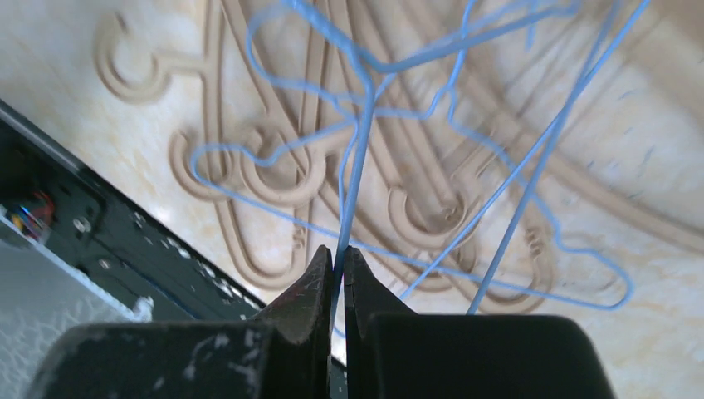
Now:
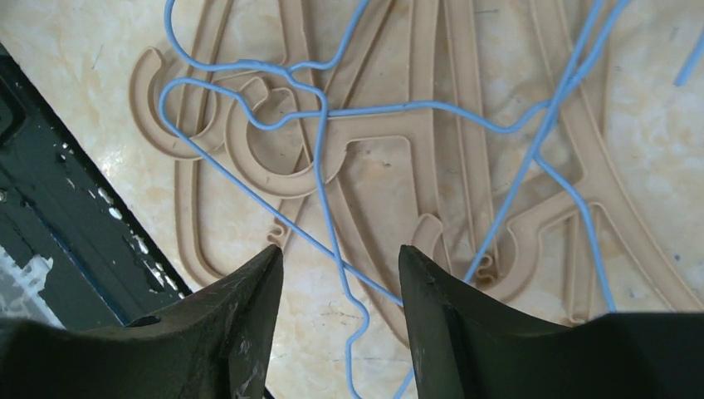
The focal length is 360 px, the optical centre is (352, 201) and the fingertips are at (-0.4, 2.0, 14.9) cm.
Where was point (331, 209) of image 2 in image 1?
[331, 205]
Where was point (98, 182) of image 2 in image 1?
[166, 234]
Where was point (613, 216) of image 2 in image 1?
[523, 151]
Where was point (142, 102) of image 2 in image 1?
[181, 170]
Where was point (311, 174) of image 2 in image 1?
[308, 184]
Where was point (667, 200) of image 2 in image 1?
[565, 124]
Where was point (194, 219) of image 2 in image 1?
[239, 241]
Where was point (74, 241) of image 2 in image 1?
[163, 282]
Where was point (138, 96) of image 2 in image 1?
[177, 166]
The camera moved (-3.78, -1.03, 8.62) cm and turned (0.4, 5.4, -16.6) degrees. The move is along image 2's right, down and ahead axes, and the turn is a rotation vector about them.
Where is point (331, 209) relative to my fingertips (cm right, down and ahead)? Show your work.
Same point in image 1: (331, 205)
Lens distortion: small
With the camera's turn undone = (331, 205) rotated by (-0.4, -5.4, 16.6) degrees = (297, 196)
Shift in x = 297 − 331 = -34 px
Pixels from centre = 297 − 352 = -55 px
Depth = (focal length × move right − pixels from centre × move ahead) / shift = (360 × (-3.78) − (-55) × 8.62) / (-34) = (-1360.8 − (-474.1)) / (-34) = -886.7 / (-34) = 26.1 cm
Right of the camera = (x − centre x) × depth / focal length = (331 − 352) × 26.1 / 360 = -1.5 cm
Down from the camera = (y − centre y) × depth / focal length = (209 − 201) × 26.1 / 360 = 0.6 cm
From the fingertips = (right, down, depth) − fingertips = (-1.5, 0.6, 26.1) − (-0.4, 2.0, 14.9) = (-1.1, -1.4, 11.2) cm
Would the fingertips close on that exact spot? no
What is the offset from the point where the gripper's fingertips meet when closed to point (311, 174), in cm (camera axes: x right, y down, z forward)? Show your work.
Same point in image 1: (308, 184)
Lens distortion: small
With the camera's turn undone = (308, 184) rotated by (-0.4, -5.4, 16.6) degrees = (280, 169)
Shift in x = 280 − 311 = -31 px
Pixels from centre = 280 − 352 = -72 px
Depth = (focal length × move right − pixels from centre × move ahead) / shift = (360 × (-3.78) − (-72) × 8.62) / (-31) = (-1360.8 − (-620.64)) / (-31) = -740.16 / (-31) = 23.9 cm
Right of the camera = (x − centre x) × depth / focal length = (311 − 352) × 23.9 / 360 = -2.7 cm
Down from the camera = (y − centre y) × depth / focal length = (174 − 201) × 23.9 / 360 = -1.8 cm
From the fingertips = (right, down, depth) − fingertips = (-2.7, -1.8, 23.9) − (-0.4, 2.0, 14.9) = (-2.3, -3.8, 9.0) cm
Would the fingertips close on that exact spot? no
